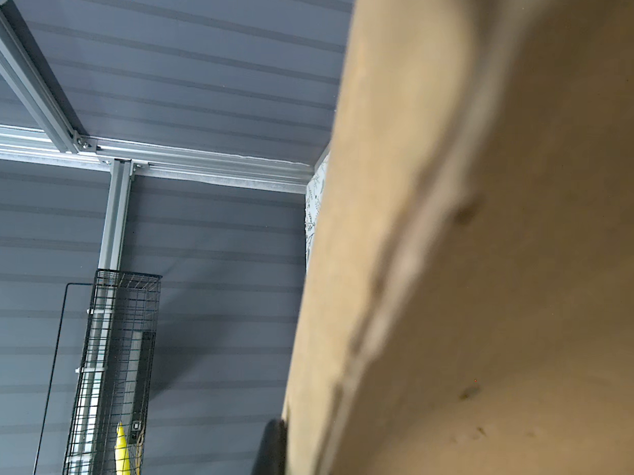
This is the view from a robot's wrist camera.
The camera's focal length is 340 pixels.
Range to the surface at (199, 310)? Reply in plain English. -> It's roughly 63.4 cm from the lens.
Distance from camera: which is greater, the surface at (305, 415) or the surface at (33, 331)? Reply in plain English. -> I think the surface at (33, 331).
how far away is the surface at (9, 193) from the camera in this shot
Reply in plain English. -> 57.3 cm, roughly.
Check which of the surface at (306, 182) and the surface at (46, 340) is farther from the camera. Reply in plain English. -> It would be the surface at (306, 182).
